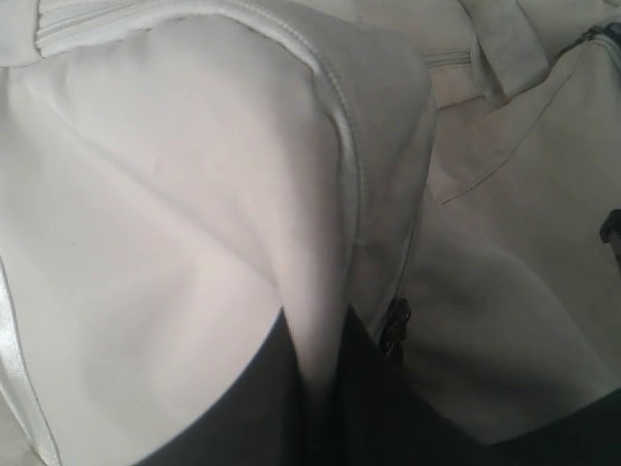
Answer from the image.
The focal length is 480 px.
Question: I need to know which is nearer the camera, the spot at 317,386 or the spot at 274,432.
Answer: the spot at 274,432

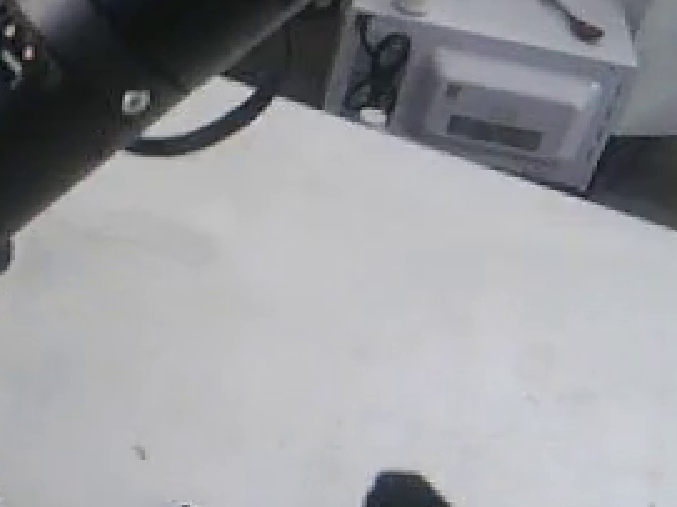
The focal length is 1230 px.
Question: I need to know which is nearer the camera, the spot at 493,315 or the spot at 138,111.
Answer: the spot at 138,111

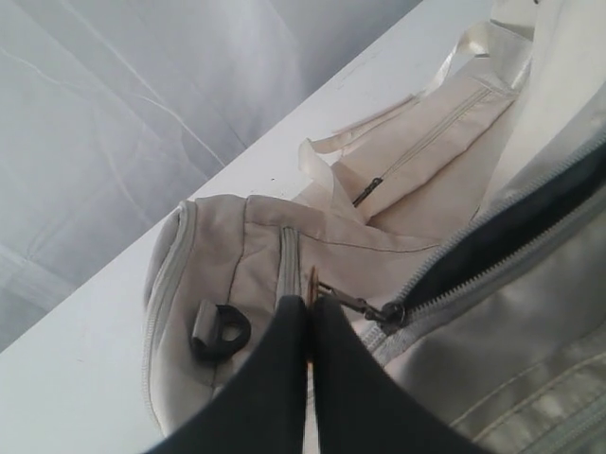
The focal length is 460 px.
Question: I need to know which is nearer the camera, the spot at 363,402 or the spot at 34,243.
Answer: the spot at 363,402

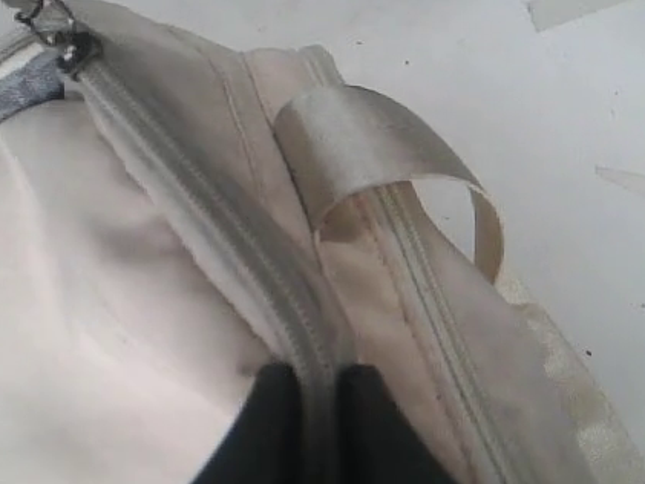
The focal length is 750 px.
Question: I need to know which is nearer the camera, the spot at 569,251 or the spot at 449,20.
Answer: the spot at 569,251

